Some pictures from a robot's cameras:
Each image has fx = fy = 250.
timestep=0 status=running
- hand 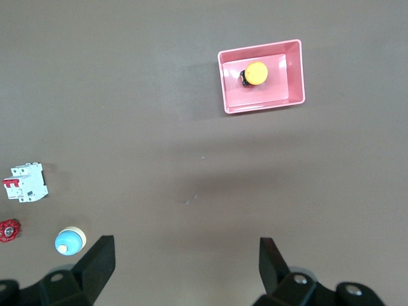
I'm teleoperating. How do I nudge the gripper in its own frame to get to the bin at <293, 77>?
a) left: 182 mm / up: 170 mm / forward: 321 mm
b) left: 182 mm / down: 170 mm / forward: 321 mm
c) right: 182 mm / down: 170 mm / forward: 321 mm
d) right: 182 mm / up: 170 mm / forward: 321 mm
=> d) right: 182 mm / up: 170 mm / forward: 321 mm
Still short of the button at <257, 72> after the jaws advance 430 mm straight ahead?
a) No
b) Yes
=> a) No
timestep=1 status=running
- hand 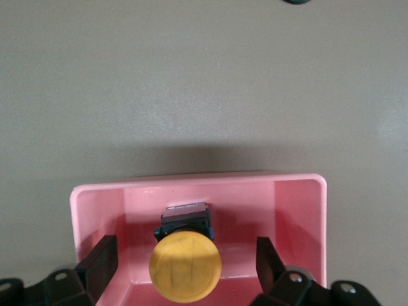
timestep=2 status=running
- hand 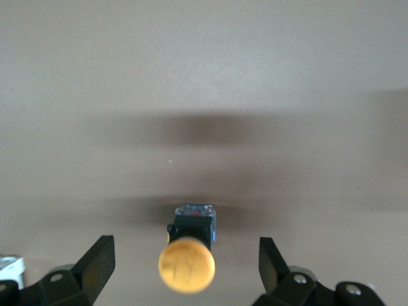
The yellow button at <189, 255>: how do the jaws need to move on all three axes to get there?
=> Left: 0 mm / down: 7 mm / back: 3 mm
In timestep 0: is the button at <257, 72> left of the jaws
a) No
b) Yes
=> a) No
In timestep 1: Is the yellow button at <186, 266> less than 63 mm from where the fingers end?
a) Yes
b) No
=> a) Yes
